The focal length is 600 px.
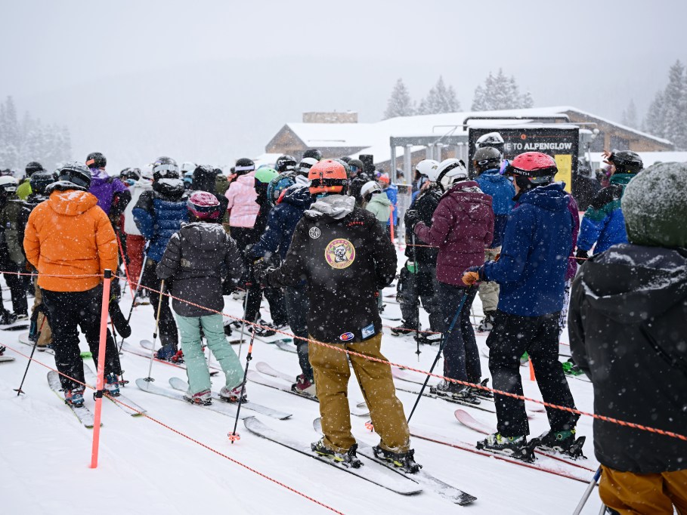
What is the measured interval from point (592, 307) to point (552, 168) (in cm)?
219

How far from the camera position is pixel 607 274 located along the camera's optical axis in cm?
230

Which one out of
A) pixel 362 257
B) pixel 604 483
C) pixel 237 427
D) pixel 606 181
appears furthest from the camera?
pixel 606 181

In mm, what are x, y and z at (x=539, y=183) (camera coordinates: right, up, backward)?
(1409, 536, -4342)

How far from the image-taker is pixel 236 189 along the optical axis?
8.67 meters

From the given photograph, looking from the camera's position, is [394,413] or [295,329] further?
[295,329]

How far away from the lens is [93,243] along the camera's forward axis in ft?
17.7

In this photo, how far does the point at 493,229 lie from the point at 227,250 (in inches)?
103

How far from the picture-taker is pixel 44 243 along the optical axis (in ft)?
17.5

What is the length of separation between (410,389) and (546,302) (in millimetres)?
2300

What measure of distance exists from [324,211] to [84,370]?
12.7ft

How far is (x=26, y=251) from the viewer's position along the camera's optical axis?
5407mm

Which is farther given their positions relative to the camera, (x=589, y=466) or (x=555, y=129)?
(x=555, y=129)

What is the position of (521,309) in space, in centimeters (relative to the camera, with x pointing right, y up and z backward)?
(126, -37, -426)

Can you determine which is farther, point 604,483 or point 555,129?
point 555,129

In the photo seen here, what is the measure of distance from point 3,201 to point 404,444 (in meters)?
7.72

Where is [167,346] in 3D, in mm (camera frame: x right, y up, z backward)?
(-2119, -1068, -7215)

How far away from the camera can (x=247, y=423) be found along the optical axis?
5.14 m

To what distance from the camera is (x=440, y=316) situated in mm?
5876

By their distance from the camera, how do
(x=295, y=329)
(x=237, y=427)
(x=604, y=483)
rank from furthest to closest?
(x=295, y=329) > (x=237, y=427) > (x=604, y=483)

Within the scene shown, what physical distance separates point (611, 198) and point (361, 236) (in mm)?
2891

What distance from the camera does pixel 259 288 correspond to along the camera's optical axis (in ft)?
25.5

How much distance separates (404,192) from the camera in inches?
730
